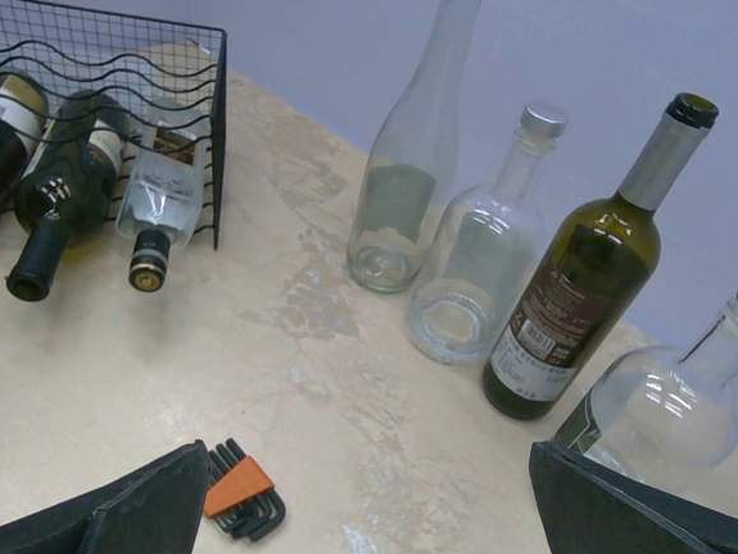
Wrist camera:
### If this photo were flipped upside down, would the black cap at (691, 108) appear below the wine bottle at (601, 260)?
yes

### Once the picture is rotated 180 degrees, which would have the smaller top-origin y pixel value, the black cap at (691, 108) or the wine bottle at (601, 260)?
the wine bottle

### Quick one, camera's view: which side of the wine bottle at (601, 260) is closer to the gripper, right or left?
left

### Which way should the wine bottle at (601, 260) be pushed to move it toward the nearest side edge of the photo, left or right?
right

